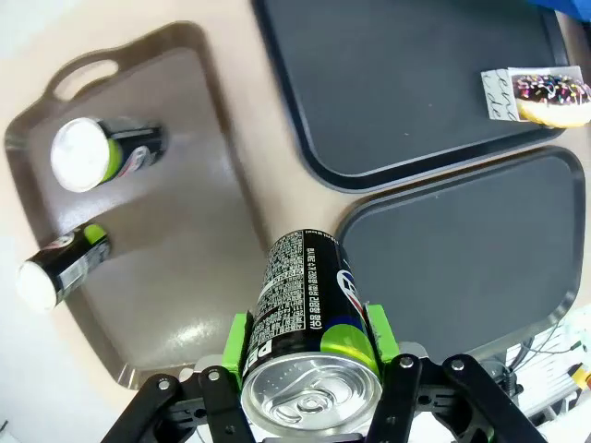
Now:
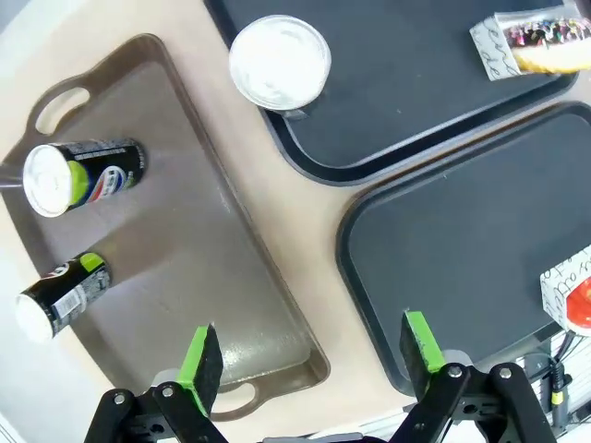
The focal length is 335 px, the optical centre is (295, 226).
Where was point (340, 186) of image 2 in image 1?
[344, 193]
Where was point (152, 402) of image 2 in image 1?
on the gripper
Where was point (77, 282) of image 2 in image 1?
[81, 254]
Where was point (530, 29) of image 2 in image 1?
[536, 85]
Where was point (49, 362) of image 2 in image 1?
[29, 327]
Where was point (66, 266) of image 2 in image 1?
[70, 236]
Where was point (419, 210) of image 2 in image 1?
[410, 223]
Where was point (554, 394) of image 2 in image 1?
hidden
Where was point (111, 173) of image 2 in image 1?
[139, 153]
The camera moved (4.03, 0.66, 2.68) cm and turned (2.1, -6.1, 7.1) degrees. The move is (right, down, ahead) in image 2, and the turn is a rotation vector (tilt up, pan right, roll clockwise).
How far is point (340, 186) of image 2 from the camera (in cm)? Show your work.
Match in image 1: (344, 193)
Lens distortion: small
Corrected for the turn = (344, 193) rotated by (-2.1, 6.1, -7.1) degrees = (377, 197)
Disparity in x = 377 − 340 = 37 px
Pixels from centre = 377 − 295 = 82 px
Depth = (focal length × move right − pixels from centre × move ahead) / disparity = (335 × 4.03 − 82 × 2.68) / 37 = (1350.05 − 219.76) / 37 = 1130.29 / 37 = 30.5 cm
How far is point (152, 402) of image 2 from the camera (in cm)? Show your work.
Match in image 1: it moves with the camera, so can't triangulate
Depth by eye ≈ 9.3 cm
